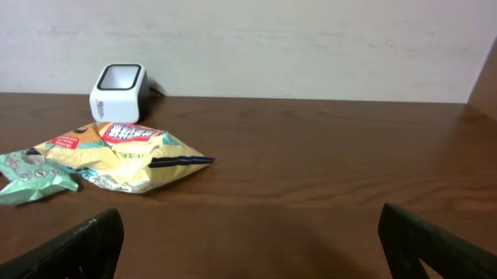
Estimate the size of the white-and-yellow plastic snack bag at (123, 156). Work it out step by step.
Physical span ≈ 22.2 cm
Opposite edges: (40, 144), (200, 168)
Apparent span = √((200 − 40)² + (168 − 144)²) = 162 px
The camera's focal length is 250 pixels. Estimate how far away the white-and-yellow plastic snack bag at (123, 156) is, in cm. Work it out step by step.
Depth = focal length × physical span / apparent span = 250 × 22.2 / 162 = 34.3 cm
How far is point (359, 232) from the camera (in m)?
0.29
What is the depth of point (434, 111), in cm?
57.2
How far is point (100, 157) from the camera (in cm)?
32.8
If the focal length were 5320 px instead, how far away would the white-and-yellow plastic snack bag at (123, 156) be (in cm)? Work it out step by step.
Depth = focal length × physical span / apparent span = 5320 × 22.2 / 162 = 729.0 cm
